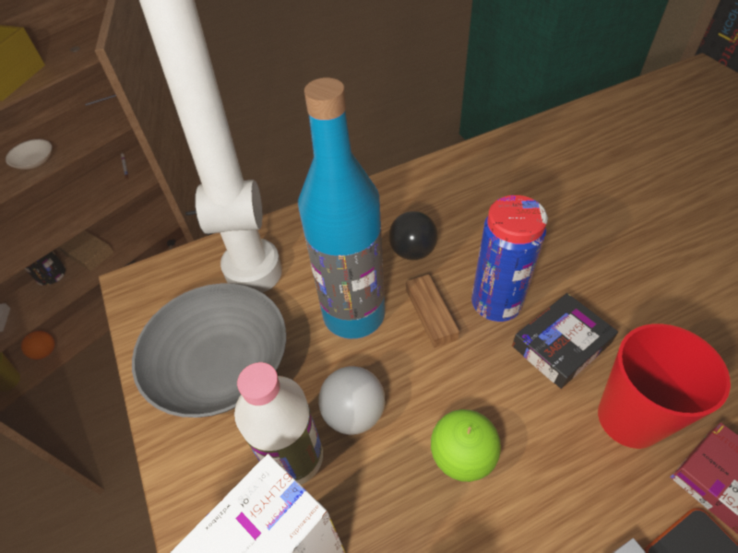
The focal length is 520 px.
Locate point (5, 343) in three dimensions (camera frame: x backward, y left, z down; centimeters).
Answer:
(-133.1, 92.3, 17.0)

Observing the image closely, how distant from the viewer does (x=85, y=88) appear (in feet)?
4.41

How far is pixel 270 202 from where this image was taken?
1.86m

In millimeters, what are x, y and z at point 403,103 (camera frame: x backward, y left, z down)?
(-2184, -144, -720)

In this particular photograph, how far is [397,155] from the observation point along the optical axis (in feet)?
6.50

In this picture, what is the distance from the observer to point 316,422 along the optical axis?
21.67 inches

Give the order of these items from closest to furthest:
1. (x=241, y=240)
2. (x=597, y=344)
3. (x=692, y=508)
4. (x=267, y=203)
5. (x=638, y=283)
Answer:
(x=692, y=508) → (x=597, y=344) → (x=241, y=240) → (x=638, y=283) → (x=267, y=203)

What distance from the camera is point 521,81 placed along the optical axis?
157.3cm

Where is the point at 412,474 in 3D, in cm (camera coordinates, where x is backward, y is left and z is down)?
(-51.3, -4.3, 19.3)

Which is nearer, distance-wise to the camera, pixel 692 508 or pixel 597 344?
pixel 692 508

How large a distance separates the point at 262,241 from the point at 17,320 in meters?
1.07

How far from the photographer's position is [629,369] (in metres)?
0.52

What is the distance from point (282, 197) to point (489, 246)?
143.4 cm

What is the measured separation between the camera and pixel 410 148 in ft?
6.57

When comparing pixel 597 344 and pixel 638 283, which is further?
pixel 638 283

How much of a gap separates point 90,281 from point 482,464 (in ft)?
4.31

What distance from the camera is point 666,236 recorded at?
681mm

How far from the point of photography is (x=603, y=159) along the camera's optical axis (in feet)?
2.55

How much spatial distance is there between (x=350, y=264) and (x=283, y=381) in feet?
0.43

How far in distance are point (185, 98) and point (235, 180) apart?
9.8 centimetres

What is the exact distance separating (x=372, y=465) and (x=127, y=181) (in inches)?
47.50

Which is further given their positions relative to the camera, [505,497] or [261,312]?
[261,312]

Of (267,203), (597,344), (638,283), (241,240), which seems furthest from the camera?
(267,203)
